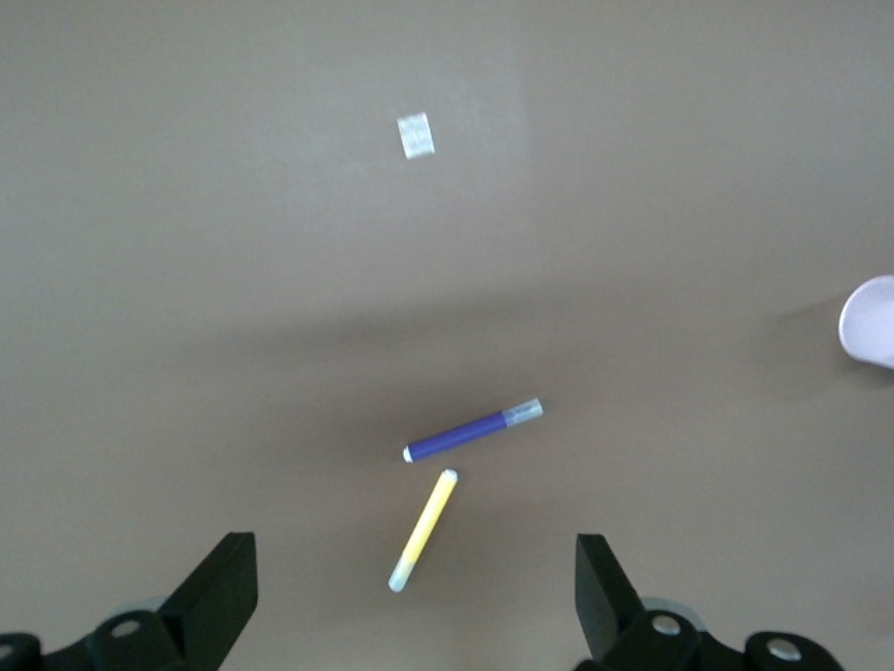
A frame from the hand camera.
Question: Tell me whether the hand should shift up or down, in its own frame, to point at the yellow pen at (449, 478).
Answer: down

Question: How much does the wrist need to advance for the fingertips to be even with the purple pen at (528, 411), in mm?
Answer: ~330 mm

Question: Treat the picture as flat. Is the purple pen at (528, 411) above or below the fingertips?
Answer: above

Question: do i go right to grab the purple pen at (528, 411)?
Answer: yes

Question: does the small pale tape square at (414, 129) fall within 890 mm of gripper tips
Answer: yes

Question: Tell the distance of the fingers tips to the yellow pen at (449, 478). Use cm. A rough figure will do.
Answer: ~34 cm

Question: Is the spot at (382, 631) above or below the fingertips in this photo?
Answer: below

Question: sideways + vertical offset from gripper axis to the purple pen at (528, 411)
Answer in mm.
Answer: right: 80 mm / down: 31 mm

